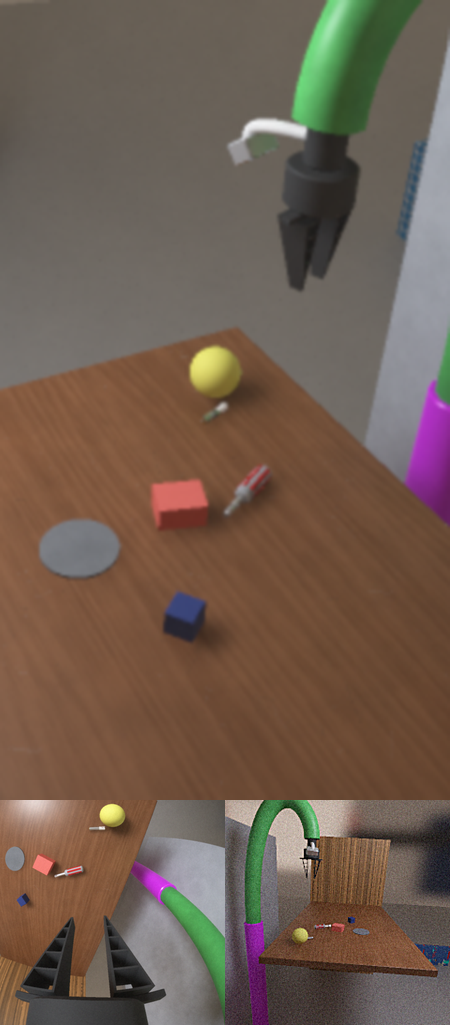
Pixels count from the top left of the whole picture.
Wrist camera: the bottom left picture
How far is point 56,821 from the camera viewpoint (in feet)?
0.80

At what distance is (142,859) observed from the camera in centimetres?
98.3

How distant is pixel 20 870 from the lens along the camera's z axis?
11.82 inches

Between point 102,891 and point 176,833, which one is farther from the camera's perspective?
point 176,833

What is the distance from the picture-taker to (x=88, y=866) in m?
0.34

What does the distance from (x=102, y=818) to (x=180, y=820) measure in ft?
3.84

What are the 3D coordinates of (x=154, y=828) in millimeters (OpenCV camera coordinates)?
(411, -777, 871)

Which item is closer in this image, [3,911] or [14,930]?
[3,911]

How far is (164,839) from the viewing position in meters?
0.70

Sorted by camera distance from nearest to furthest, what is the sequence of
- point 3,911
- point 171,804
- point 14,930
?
1. point 3,911
2. point 14,930
3. point 171,804

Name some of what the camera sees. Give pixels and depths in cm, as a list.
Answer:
- block [43, 864]: 28.5 cm
- screwdriver [71, 871]: 32.3 cm
- cube [22, 900]: 33.0 cm
- ball [112, 815]: 21.6 cm
- battery [97, 828]: 27.3 cm
- coaster [14, 858]: 26.9 cm

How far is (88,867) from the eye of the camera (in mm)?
345

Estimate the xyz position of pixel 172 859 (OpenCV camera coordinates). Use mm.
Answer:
(368, -317, 614)

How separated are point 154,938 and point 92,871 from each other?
516mm

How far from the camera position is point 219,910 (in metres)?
0.31

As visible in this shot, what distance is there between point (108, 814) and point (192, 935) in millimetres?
355

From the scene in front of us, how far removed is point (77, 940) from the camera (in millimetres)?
515

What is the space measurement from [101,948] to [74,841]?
1.57 m
